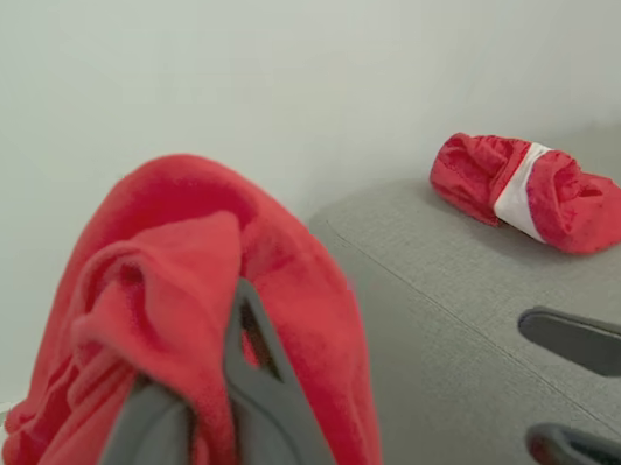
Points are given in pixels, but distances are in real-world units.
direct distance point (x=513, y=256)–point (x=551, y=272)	0.036 m
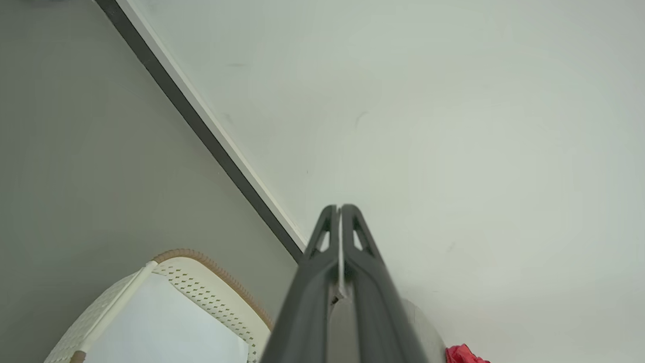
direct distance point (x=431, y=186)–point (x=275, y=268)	0.461 m
